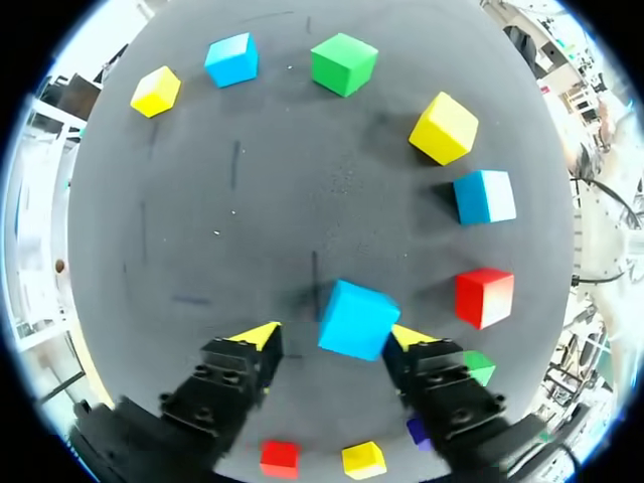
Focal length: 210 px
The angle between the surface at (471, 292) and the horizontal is 90 deg.
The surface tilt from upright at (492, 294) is 89 deg.
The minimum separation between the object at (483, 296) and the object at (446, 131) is 7.0 centimetres.
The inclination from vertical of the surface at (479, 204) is 0 deg.
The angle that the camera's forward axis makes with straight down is 1 deg.
